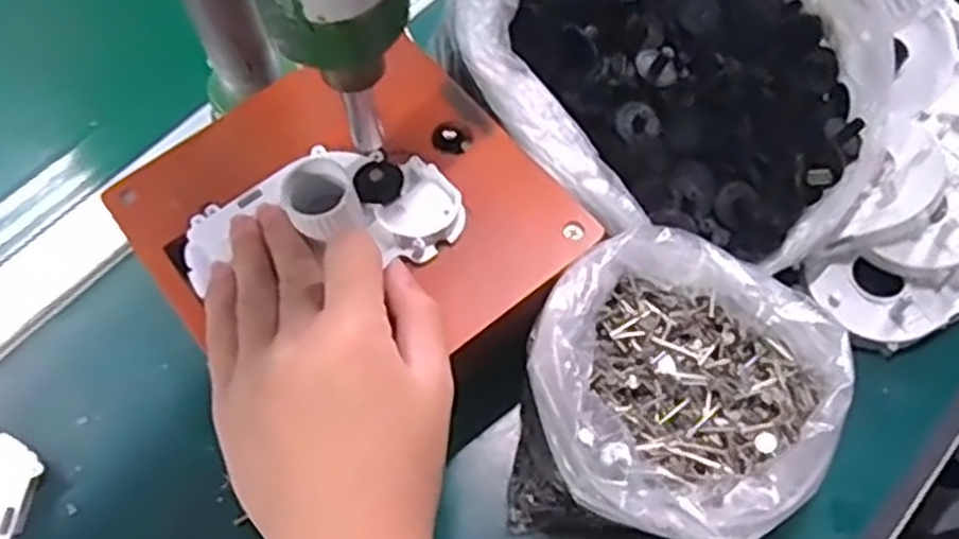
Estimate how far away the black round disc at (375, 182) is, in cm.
33.2
